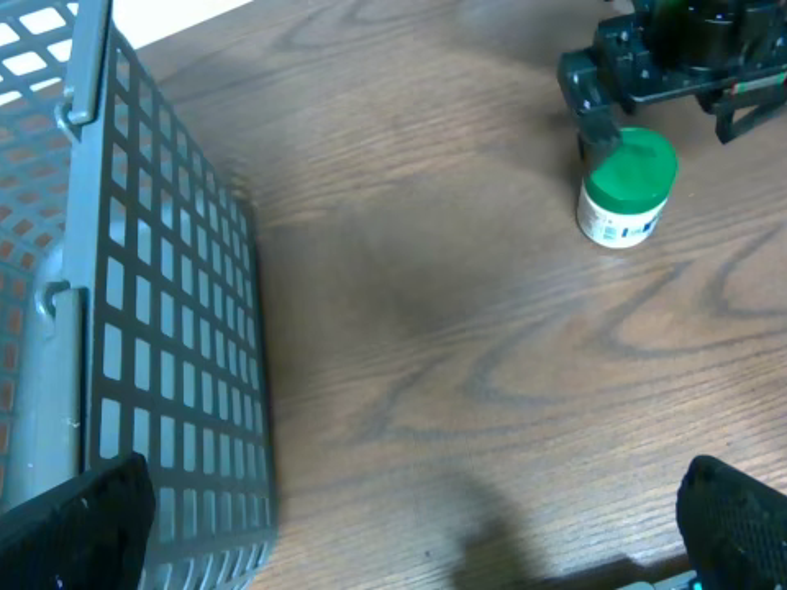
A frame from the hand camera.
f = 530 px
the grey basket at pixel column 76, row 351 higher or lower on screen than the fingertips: higher
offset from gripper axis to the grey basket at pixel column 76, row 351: 13 cm left / 3 cm down
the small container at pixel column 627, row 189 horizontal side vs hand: right
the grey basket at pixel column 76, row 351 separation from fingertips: 16 cm
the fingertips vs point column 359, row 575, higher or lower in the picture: higher
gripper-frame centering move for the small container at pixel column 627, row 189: 15 cm right / 3 cm down
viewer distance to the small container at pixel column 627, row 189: 38 cm
